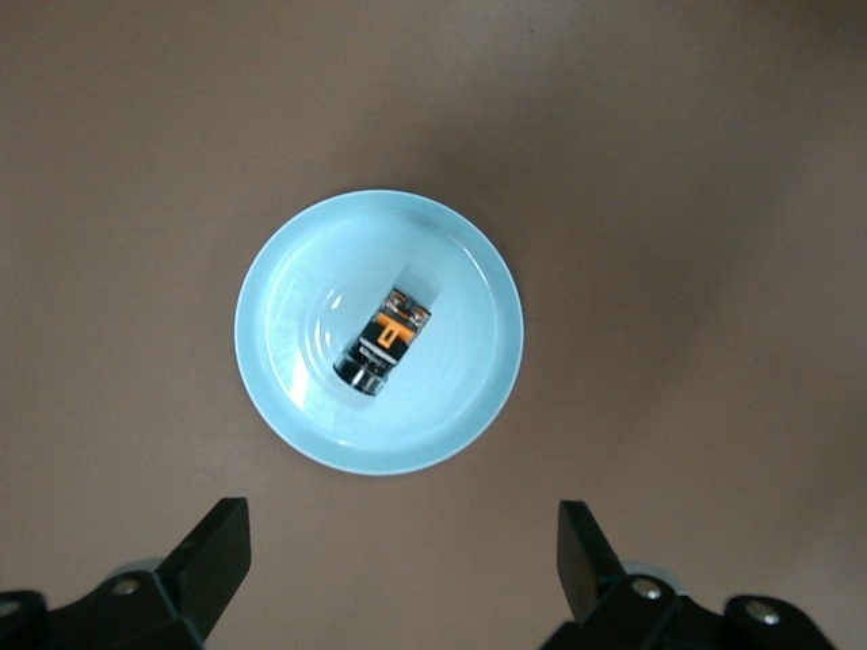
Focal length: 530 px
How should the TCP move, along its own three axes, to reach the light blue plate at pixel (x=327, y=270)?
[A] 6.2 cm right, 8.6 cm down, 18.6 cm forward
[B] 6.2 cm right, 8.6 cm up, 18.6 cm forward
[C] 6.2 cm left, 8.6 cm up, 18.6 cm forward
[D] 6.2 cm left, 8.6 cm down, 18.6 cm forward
[C] 6.2 cm left, 8.6 cm up, 18.6 cm forward
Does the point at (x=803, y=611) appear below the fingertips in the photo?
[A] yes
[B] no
[A] yes
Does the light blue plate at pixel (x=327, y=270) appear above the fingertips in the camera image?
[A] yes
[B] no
[A] yes
